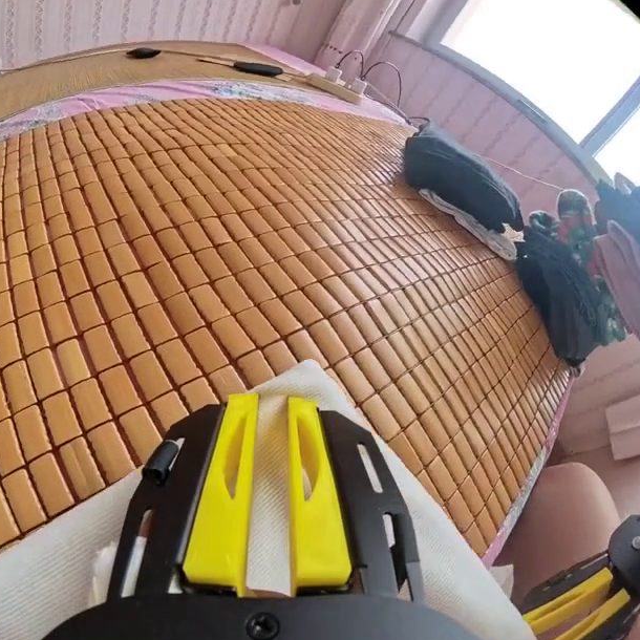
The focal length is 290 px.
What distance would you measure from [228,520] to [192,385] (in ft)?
0.449

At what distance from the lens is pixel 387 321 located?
287 millimetres

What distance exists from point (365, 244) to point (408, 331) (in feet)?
0.388

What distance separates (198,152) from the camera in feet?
1.124

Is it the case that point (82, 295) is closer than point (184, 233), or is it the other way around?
point (82, 295)

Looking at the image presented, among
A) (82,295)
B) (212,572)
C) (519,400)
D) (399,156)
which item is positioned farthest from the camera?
(399,156)

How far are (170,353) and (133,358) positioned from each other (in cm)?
2.7

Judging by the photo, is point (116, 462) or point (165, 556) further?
point (116, 462)

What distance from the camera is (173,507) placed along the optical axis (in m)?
0.059

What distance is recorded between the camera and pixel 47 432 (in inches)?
4.77

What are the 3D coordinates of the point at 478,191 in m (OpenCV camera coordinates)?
(0.285, -0.242, 0.482)

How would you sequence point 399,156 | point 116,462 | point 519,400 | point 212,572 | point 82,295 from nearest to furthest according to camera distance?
point 212,572 → point 116,462 → point 82,295 → point 519,400 → point 399,156

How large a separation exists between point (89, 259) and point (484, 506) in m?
0.424

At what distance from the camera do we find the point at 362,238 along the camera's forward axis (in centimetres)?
35.8

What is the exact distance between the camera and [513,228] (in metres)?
0.523

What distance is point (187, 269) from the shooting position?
235 mm

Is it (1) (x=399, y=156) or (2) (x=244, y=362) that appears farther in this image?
(1) (x=399, y=156)

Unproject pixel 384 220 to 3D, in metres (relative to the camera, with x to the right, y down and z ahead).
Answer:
(0.092, -0.142, 0.416)

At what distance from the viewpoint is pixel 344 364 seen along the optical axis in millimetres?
239

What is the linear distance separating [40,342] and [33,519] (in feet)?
0.404

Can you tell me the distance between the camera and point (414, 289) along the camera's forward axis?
340mm

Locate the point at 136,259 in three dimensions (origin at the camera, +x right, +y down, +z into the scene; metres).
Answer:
(-0.152, -0.059, 0.223)

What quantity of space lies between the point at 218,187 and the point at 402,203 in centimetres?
29.4
